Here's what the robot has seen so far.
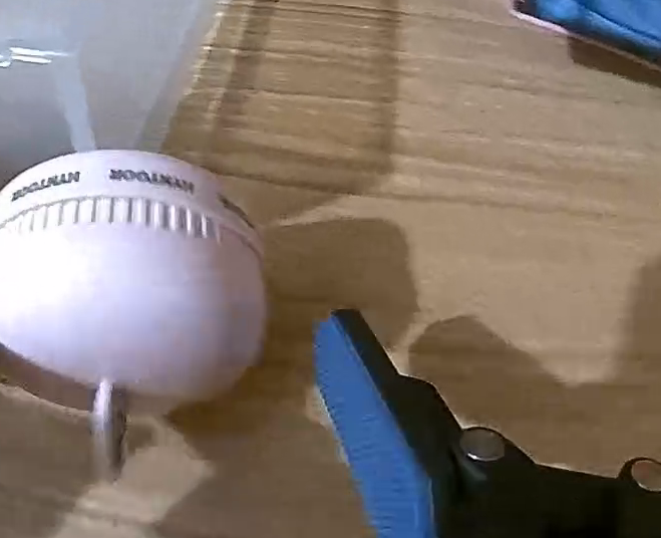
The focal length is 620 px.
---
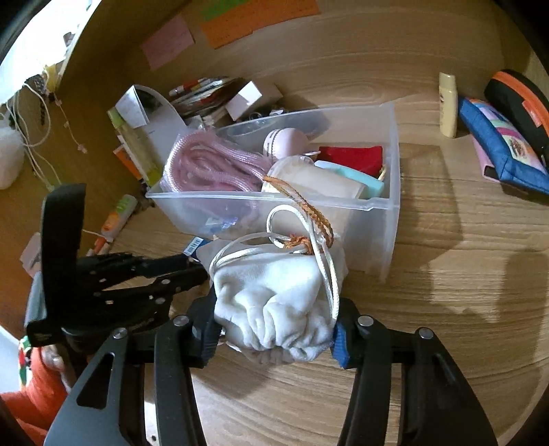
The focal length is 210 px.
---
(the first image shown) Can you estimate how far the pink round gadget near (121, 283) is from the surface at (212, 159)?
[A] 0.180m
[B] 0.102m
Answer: B
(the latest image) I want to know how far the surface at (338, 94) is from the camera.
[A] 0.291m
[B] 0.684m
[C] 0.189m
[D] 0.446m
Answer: A
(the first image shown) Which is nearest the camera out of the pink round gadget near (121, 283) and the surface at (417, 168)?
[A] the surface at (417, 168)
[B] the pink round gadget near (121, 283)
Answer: B
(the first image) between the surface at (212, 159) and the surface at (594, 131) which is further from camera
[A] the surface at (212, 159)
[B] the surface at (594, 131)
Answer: B
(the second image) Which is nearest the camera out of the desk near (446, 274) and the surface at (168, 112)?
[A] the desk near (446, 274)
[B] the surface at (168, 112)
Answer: A
